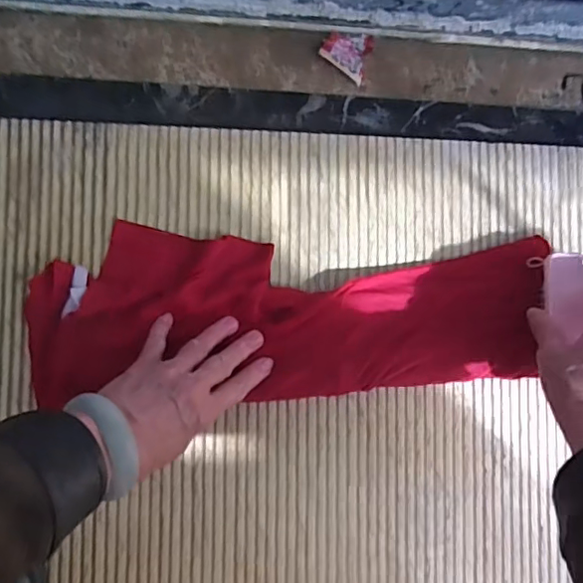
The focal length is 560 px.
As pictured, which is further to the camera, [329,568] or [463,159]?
[463,159]

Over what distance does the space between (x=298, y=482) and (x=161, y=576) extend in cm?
12.9

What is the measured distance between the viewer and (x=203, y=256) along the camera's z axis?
457mm

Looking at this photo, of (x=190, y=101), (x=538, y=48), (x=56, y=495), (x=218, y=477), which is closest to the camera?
(x=56, y=495)

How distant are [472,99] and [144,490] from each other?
18.08 inches

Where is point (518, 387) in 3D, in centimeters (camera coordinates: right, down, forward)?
(20.1, 8.5, 49.8)

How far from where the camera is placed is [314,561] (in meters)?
0.462

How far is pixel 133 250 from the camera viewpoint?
457 mm

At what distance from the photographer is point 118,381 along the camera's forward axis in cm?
37.4

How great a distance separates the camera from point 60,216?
45.9 cm

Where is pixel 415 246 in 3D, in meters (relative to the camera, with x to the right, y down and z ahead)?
(0.109, -0.040, 0.499)

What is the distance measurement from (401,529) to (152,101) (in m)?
0.423

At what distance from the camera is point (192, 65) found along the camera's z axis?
19.95 inches

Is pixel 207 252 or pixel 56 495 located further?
pixel 207 252

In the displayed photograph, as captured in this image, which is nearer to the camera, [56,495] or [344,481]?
[56,495]

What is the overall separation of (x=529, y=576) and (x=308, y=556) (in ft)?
0.630

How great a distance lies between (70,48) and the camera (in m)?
0.496

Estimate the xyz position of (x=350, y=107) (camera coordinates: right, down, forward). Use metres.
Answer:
(0.055, -0.171, 0.525)

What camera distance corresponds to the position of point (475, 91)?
547 mm

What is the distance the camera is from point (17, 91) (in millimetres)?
475

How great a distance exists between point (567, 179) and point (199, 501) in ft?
1.436

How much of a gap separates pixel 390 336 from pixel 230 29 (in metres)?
0.315

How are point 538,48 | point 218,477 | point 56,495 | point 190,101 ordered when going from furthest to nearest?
point 538,48 → point 190,101 → point 218,477 → point 56,495
